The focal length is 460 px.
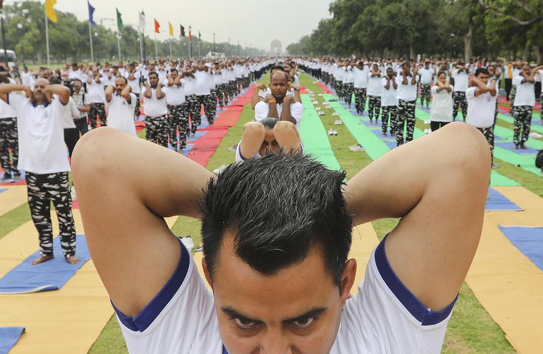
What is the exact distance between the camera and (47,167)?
16.8 ft

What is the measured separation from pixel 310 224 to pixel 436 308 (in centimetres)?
45

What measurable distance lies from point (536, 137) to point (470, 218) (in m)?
12.7

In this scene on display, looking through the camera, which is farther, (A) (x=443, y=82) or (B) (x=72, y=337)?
(A) (x=443, y=82)

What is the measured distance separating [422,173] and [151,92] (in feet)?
29.1

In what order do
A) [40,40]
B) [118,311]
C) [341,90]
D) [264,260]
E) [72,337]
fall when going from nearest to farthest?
[264,260], [118,311], [72,337], [341,90], [40,40]

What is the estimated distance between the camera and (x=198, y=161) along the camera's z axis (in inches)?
398

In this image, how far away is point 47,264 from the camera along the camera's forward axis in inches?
212

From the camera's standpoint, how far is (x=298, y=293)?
1075 mm

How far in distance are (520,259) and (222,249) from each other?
199 inches

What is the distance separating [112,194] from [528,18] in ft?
77.8

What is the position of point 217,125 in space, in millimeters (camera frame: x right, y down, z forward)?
(-1763, -1696, 15367)

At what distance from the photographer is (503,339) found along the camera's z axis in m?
3.73

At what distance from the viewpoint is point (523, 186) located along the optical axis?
783 centimetres

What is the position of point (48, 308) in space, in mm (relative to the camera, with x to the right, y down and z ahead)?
(-2105, 1246, 4439)

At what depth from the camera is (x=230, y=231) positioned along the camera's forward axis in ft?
3.65

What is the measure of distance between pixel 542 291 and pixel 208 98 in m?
12.5

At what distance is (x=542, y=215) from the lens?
651 centimetres

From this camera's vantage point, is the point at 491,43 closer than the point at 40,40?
Yes

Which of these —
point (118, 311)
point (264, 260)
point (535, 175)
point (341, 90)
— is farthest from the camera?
point (341, 90)

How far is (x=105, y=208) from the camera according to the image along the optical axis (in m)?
1.17

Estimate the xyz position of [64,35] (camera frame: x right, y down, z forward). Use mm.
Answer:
(-27410, -18729, 63274)

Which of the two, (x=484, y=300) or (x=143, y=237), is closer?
(x=143, y=237)
